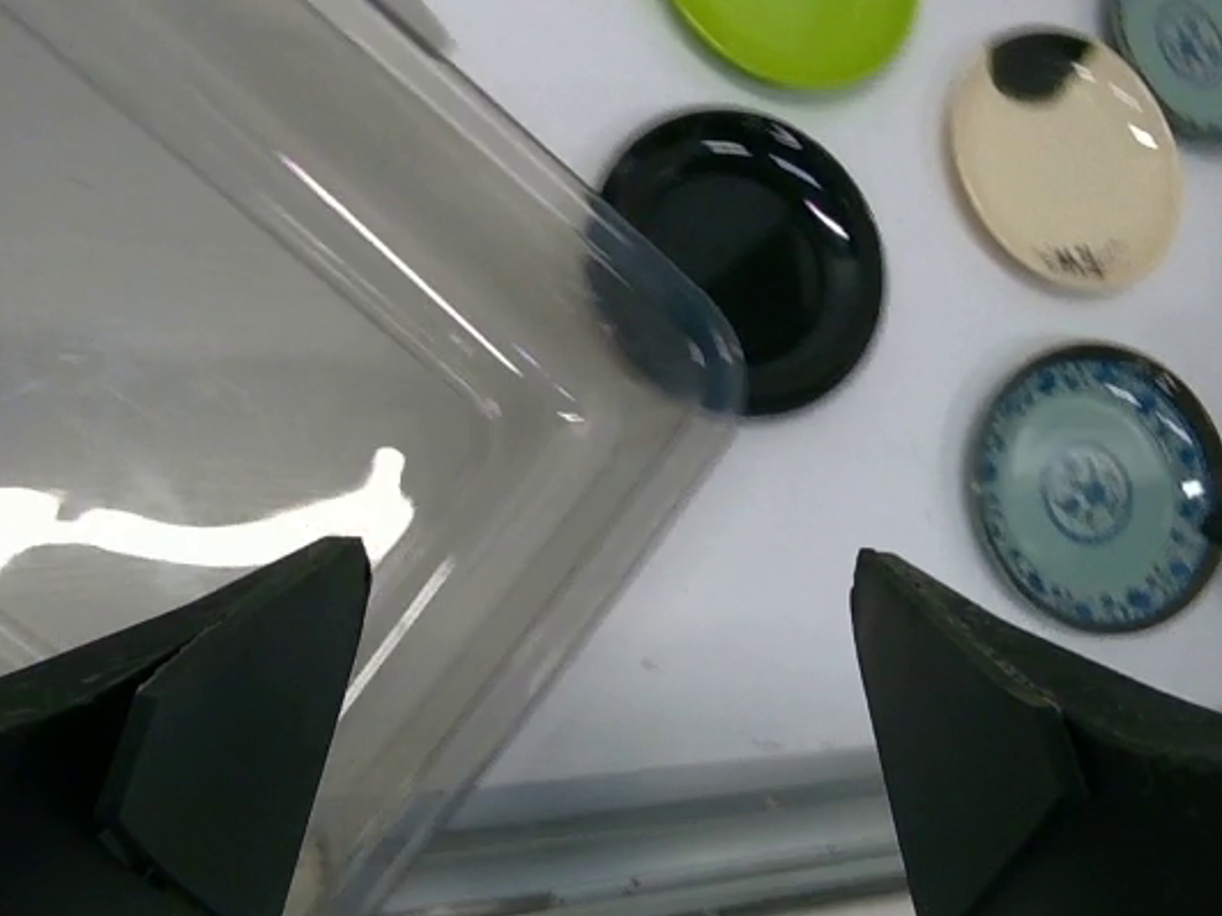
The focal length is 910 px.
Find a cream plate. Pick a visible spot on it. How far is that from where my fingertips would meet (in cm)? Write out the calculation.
Where the fingertips would meet: at (602, 563), depth: about 14.9 cm
Cream plate: at (1062, 136), depth: about 50.9 cm
Forward = object depth - fingertip depth = 50.9 - 14.9 = 36.0 cm
Right of the fingertips: about 24.6 cm
Down from the fingertips: about -20.1 cm
Distance = sqrt(forward^2 + right^2 + down^2) = sqrt(36.0^2 + 24.6^2 + (-20.1)^2) = 48.0 cm
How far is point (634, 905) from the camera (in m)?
0.382
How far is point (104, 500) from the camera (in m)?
0.340
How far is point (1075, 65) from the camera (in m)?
0.512
